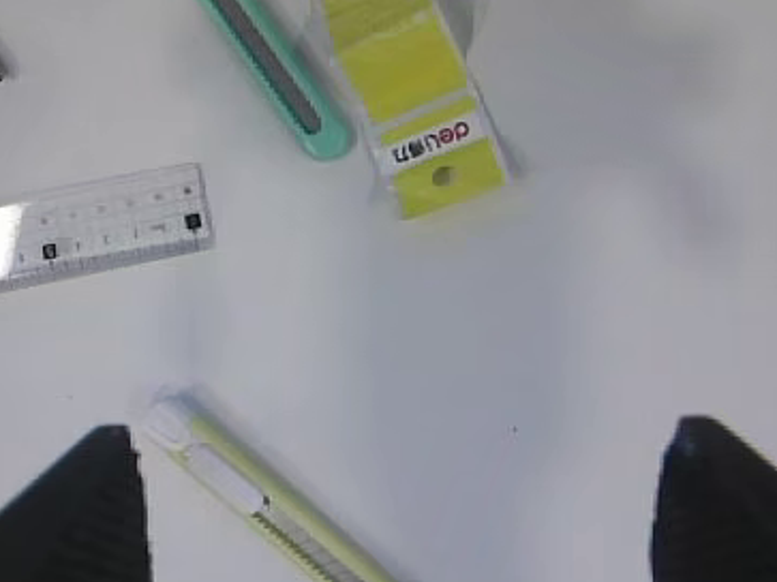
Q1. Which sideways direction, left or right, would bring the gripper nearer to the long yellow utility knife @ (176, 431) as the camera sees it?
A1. Left.

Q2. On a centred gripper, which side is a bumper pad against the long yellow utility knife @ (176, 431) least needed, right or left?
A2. Right.

